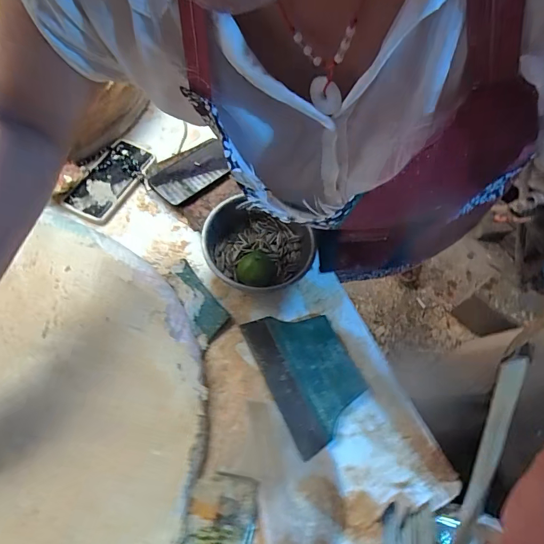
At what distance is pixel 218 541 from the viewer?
463 mm

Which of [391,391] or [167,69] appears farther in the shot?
[391,391]

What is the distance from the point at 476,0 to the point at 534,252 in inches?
61.08

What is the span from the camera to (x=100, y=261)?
0.581 metres

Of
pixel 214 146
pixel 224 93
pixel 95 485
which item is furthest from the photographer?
pixel 214 146

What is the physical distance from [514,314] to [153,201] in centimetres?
114.0

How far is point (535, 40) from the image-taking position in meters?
0.187

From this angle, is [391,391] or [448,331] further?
[448,331]

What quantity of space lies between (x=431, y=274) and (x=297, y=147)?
1279 millimetres

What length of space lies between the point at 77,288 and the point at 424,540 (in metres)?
0.570

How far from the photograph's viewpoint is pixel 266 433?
52.2 cm

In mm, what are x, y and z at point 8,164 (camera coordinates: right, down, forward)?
(-254, -103, 385)

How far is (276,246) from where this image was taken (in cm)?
63.8

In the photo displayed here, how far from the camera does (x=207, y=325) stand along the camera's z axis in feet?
1.905

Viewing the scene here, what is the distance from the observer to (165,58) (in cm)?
28.7

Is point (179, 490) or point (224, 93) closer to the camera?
point (224, 93)

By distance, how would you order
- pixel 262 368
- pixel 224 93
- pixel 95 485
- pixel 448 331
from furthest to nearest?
pixel 448 331 > pixel 262 368 > pixel 95 485 > pixel 224 93

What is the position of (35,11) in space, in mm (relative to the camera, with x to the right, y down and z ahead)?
(-167, -183, 282)

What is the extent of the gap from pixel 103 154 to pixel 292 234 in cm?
36.1

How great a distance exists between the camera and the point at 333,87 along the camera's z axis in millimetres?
251

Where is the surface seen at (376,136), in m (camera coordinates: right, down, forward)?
(0.070, -0.090, 0.267)

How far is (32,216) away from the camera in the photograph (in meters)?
0.430

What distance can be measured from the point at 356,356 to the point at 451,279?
1025 mm
